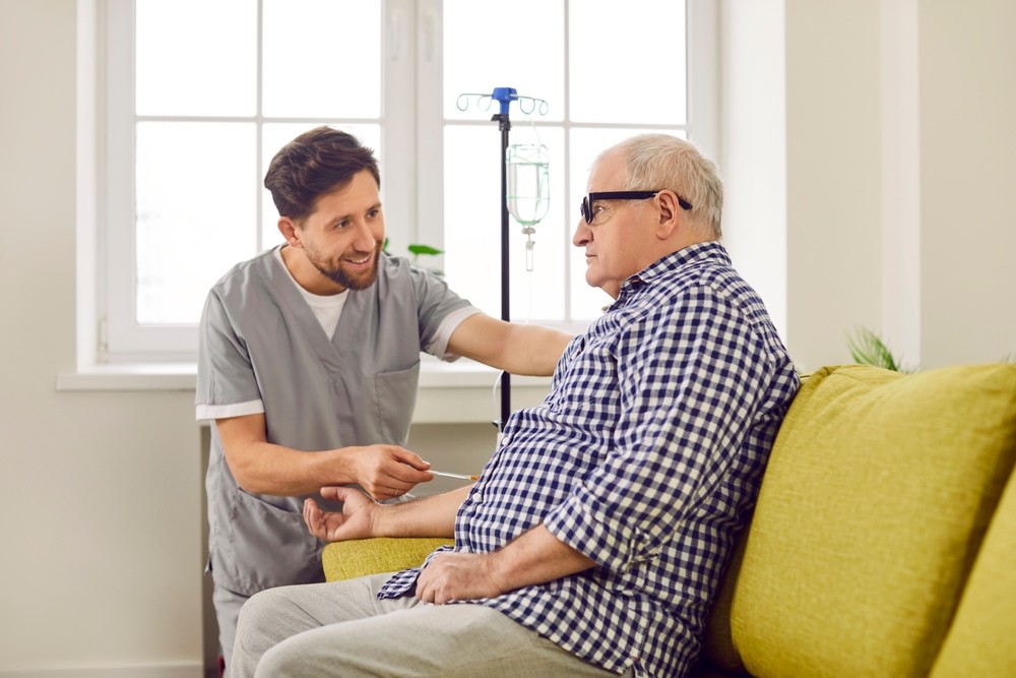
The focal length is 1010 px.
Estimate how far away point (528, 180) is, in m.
2.54
